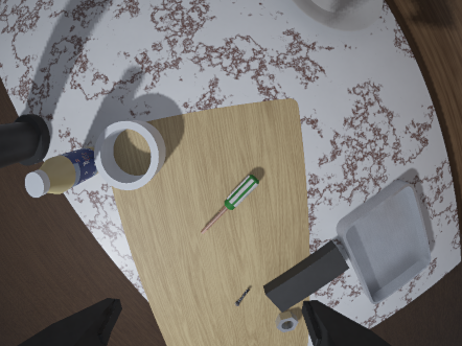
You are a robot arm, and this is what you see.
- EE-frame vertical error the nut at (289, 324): down by 29.7cm
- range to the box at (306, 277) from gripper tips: 34.2cm
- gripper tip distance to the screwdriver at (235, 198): 26.7cm
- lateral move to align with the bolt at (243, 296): right by 3.9cm
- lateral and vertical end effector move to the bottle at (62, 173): left by 19.1cm / up by 3.8cm
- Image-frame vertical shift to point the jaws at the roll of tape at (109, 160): up
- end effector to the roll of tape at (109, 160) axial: 26.0cm
